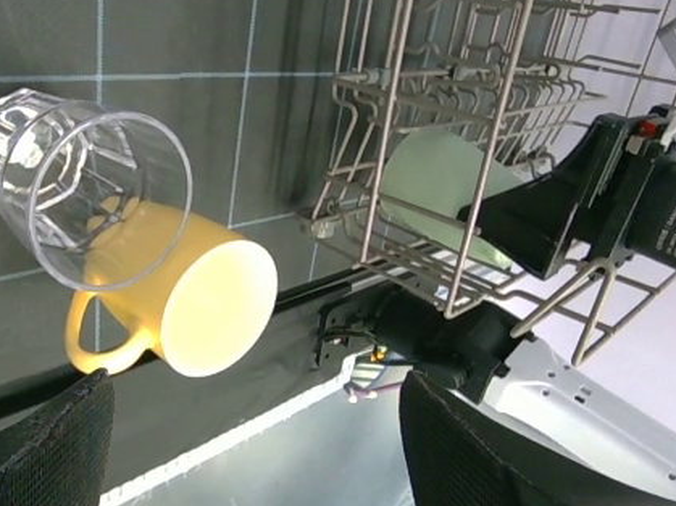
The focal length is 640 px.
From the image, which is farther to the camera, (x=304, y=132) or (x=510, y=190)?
(x=304, y=132)

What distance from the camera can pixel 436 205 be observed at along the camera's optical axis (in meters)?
0.45

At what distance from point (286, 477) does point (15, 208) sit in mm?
484

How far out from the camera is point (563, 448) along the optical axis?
0.55 meters

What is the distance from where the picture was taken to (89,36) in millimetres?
329

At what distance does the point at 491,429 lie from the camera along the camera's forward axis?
10.7cm

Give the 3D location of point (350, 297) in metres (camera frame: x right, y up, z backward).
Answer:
(0.011, -0.044, -0.616)

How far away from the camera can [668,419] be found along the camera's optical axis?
0.81 metres

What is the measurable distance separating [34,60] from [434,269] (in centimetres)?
27.8

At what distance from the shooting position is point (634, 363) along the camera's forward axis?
819mm

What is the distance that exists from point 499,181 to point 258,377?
26.2cm

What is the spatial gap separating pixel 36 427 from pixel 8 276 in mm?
276

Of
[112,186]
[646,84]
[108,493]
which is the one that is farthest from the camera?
[646,84]

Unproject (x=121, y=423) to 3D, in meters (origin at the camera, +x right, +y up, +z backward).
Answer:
(-0.159, -0.125, -0.444)

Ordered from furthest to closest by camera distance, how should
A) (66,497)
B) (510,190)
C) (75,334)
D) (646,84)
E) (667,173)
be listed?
(646,84) > (510,190) > (667,173) > (75,334) > (66,497)

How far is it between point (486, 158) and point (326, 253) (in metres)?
0.24

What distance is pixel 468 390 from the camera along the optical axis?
0.58 m

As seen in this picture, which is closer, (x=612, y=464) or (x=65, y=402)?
(x=65, y=402)

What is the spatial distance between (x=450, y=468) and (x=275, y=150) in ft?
1.26

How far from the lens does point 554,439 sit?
0.55 meters

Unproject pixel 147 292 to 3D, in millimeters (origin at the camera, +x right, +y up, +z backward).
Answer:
(-95, -20, -309)

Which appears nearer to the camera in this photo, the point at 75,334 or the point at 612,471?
the point at 75,334

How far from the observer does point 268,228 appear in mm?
496
